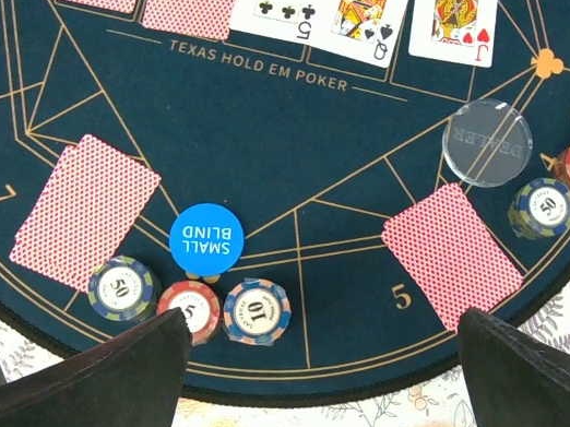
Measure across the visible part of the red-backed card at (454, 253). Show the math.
Real size ≈ 6.4 cm
Endpoints: (416, 281), (488, 230)
Size in pixels = sqrt((488 - 416)^2 + (281 - 230)^2) = 88 px
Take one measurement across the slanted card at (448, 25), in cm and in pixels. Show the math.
Real size ≈ 6.3 cm
Endpoints: (411, 22), (494, 30)
Size in pixels = sqrt((494 - 411)^2 + (30 - 22)^2) = 83 px
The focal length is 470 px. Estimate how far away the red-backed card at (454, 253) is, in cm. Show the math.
Depth = focal length * real size / size in pixels = 470 * 6.4 / 88 = 34.2 cm
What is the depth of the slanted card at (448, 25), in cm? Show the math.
Depth = focal length * real size / size in pixels = 470 * 6.3 / 83 = 35.7 cm
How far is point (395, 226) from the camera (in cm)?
33.2
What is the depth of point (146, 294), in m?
0.296
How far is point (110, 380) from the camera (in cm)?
9.7
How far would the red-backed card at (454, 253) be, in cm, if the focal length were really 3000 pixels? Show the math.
Depth = focal length * real size / size in pixels = 3000 * 6.4 / 88 = 218.2 cm
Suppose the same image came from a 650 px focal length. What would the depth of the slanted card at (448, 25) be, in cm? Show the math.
Depth = focal length * real size / size in pixels = 650 * 6.3 / 83 = 49.3 cm
